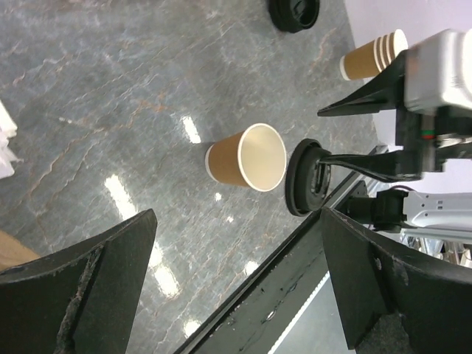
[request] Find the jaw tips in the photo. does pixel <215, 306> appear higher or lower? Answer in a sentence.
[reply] In the photo, pixel <215, 306> appears lower than the jaw tips.
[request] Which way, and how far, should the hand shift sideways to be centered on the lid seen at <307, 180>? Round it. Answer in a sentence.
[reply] That's 7 cm to the right.
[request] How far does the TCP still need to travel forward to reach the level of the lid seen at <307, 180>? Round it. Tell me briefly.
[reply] Around 11 cm forward.
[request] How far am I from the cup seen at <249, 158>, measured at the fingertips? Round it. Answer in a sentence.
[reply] I estimate 27 cm.
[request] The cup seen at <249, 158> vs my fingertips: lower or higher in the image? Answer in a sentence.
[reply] In the image, the cup seen at <249, 158> appears higher than the fingertips.
